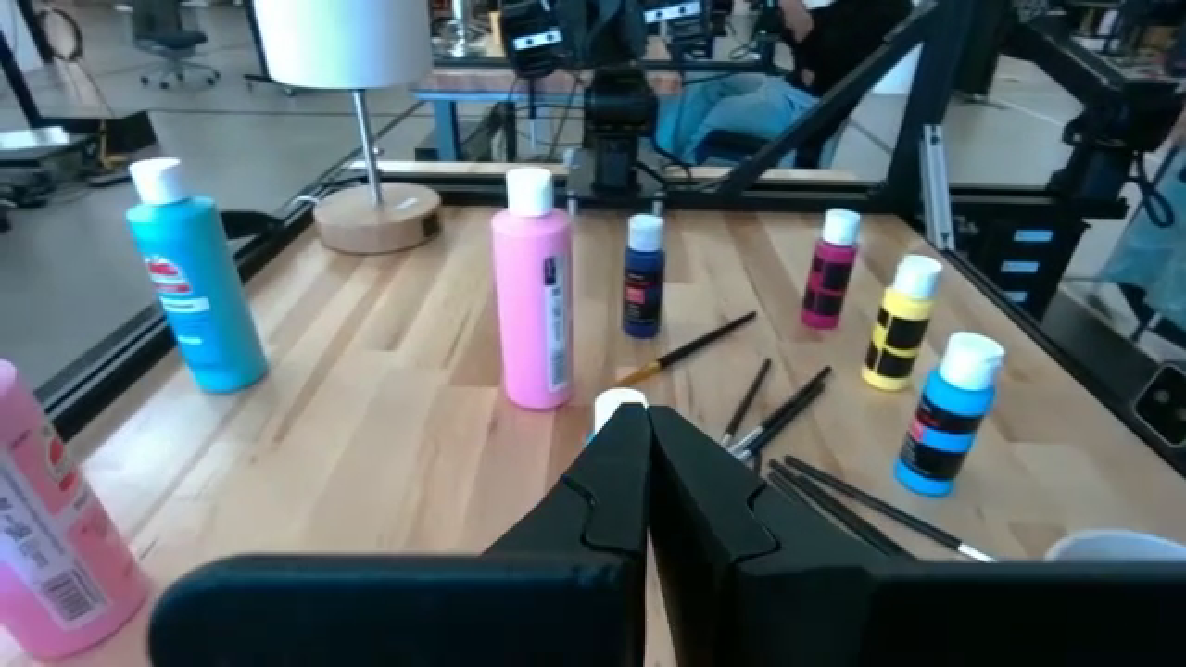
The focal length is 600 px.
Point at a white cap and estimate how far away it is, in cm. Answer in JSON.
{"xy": [973, 354], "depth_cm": 31.5}
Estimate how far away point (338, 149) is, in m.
3.829
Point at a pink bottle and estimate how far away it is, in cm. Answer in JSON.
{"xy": [532, 230], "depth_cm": 35.7}
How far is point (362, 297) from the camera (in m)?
0.562
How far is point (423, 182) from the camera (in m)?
0.803
